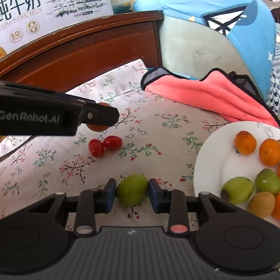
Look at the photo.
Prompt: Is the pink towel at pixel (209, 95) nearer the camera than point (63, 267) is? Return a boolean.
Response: False

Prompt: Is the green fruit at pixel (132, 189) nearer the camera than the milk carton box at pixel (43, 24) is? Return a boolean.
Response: True

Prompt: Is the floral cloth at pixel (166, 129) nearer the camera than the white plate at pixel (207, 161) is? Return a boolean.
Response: False

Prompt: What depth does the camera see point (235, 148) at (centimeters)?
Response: 18.2

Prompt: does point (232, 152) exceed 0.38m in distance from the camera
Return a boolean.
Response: False

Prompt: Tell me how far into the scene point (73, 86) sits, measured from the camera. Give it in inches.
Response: 13.0

